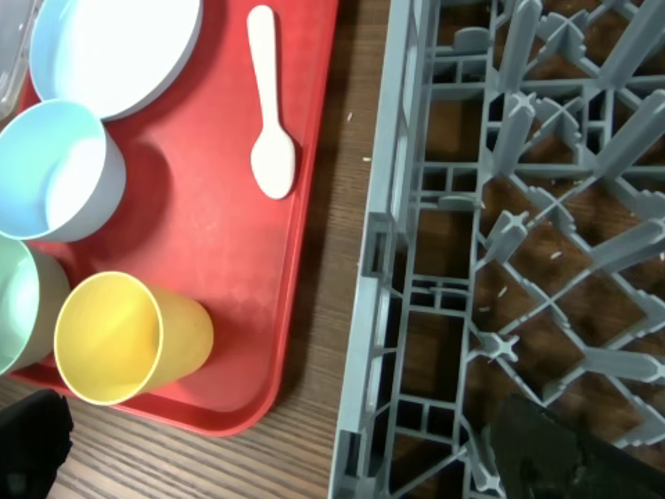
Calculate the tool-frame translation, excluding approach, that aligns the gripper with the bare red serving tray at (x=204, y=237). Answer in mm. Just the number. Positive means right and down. [-58, 64]
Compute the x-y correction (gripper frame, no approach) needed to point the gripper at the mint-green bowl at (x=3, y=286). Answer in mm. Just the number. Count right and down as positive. [-246, 124]
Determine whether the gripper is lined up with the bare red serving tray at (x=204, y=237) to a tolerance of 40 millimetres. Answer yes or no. no
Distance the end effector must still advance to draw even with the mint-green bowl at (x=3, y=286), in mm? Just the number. 273
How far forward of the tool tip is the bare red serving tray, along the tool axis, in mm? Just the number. 243
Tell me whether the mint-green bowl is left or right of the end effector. left
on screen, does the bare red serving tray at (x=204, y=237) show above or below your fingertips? above
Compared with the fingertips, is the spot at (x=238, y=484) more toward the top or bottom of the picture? bottom
